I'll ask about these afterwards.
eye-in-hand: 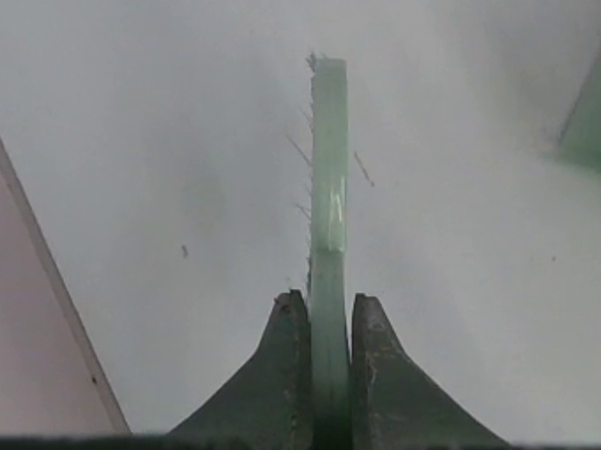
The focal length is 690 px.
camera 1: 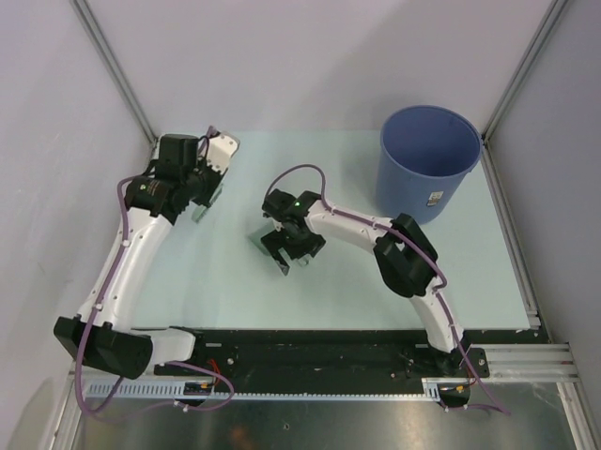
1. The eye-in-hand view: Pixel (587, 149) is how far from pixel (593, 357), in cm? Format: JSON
{"answer_cm": 11.8}
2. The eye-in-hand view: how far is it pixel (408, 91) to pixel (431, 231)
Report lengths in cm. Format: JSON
{"answer_cm": 8.6}
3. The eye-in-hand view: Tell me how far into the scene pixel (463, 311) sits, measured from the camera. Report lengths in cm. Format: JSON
{"answer_cm": 40.7}
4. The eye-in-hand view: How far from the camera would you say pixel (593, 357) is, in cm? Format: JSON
{"answer_cm": 38.0}
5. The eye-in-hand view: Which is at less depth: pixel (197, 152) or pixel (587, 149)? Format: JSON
{"answer": "pixel (587, 149)"}
